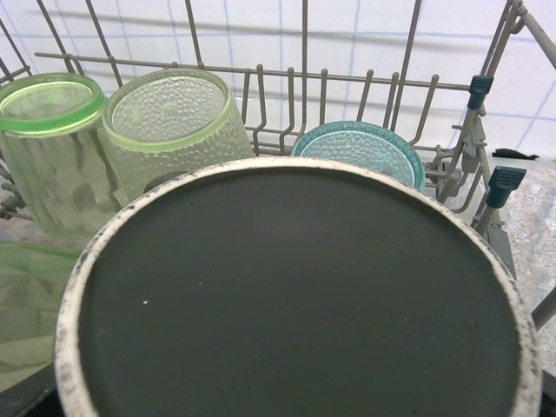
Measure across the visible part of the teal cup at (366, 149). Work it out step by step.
True span ≈ 4.9 cm
Edge pixels: (306, 133), (422, 164)
Apparent span = √((422 - 306)² + (164 - 133)²) = 120 px
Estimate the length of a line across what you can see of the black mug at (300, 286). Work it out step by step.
True span ≈ 11.0 cm
Edge pixels: (67, 286), (517, 286)
Apparent span = 517 - 67 = 450 px
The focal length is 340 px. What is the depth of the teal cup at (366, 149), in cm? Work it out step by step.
Depth = focal length × true span / apparent span = 340 × 4.9 / 120 = 13.9 cm
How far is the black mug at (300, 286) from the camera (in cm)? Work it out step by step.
Depth = focal length × true span / apparent span = 340 × 11.0 / 450 = 8.3 cm
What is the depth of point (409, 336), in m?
0.074
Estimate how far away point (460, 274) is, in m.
0.088
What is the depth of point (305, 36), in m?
0.356
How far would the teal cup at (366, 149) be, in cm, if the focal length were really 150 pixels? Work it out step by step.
Depth = focal length × true span / apparent span = 150 × 4.9 / 120 = 6.1 cm
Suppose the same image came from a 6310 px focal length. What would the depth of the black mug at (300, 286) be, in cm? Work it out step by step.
Depth = focal length × true span / apparent span = 6310 × 11.0 / 450 = 154.2 cm
